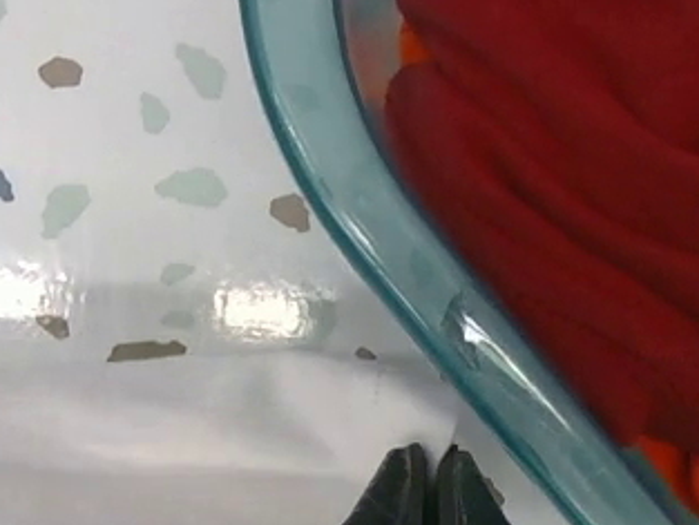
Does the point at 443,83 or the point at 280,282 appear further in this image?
the point at 280,282

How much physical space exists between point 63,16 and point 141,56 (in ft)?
0.070

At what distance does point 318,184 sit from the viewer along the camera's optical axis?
0.474 feet

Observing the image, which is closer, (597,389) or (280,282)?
(597,389)

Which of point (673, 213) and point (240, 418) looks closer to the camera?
point (673, 213)

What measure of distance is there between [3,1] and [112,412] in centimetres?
10.5

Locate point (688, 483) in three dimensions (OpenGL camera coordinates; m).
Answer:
(0.076, -0.049, -0.186)

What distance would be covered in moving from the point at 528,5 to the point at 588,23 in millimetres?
10

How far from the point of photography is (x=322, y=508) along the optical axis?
216 millimetres

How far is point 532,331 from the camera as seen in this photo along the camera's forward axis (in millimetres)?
146

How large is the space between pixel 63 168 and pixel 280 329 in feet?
0.219

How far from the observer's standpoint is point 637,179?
0.451ft

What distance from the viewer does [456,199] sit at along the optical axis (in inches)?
5.80

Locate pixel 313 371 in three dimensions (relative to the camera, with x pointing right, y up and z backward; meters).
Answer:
(-0.009, -0.027, -0.219)

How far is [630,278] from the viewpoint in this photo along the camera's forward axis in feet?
0.471

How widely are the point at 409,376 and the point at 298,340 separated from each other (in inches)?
1.20

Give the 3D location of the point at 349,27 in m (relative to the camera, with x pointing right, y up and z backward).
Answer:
(0.000, 0.038, -0.150)

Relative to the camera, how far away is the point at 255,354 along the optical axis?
0.737 feet

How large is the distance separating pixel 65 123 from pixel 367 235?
0.387ft

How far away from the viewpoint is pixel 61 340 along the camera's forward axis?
0.227 metres

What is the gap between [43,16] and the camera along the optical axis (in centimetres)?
23.3
